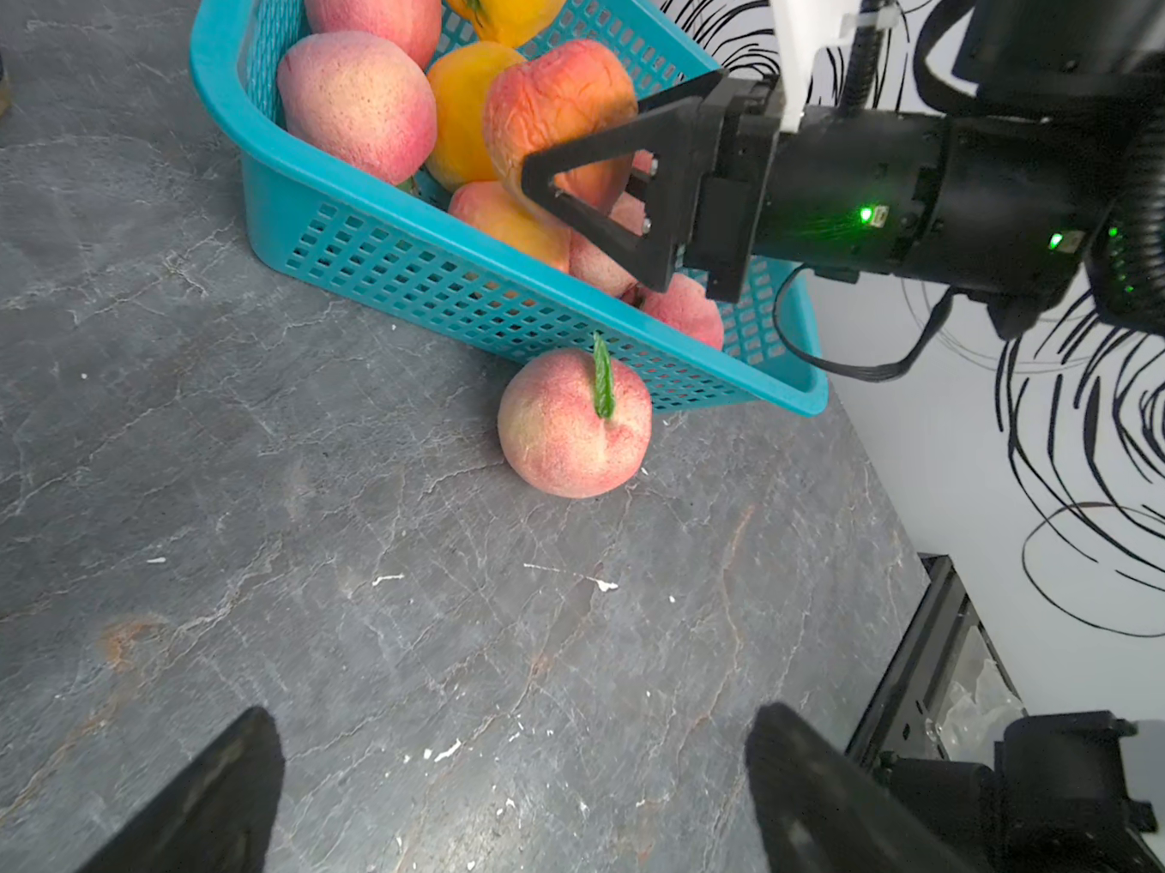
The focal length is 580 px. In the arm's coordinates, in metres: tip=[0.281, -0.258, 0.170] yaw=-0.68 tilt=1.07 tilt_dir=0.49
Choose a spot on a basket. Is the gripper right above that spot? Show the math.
Basket: pixel (399, 266)
Where the gripper would land: (258, 722)
Offset right in the image ≈ 0.013 m
Offset up in the image ≈ 0.167 m
Image right, in the arm's axes = (cos(yaw), sin(yaw)) = (cos(-0.68), sin(-0.68)) = (0.778, -0.629)
Image up, in the arm's axes = (-sin(yaw), cos(yaw)) = (0.629, 0.778)
Move = offset right · image right + offset up · image up = 0.013 · (0.778, -0.629) + 0.167 · (0.629, 0.778) = (0.115, 0.122) m
New position = tip + move = (0.281, -0.258) + (0.115, 0.122) = (0.396, -0.136) m
Length of the move = √(0.115² + 0.122²) = 0.168 m
Lined up (within 0.02 m)? 0.168 ≥ 0.02, so no
